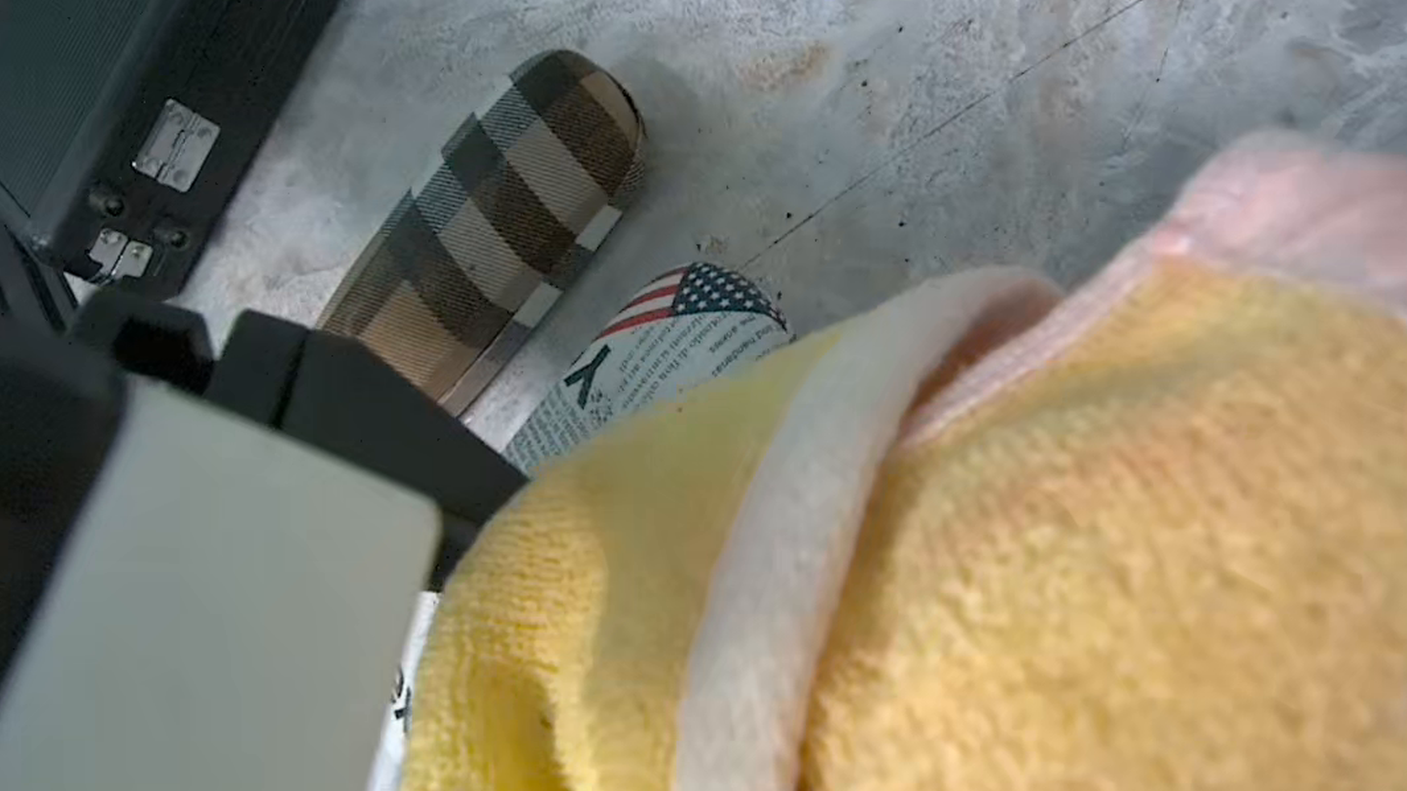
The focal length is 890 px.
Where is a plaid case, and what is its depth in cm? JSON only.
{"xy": [489, 240], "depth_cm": 28.3}
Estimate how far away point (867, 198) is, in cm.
26.4
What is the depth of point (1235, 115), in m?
0.221
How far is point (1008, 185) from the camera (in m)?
0.244
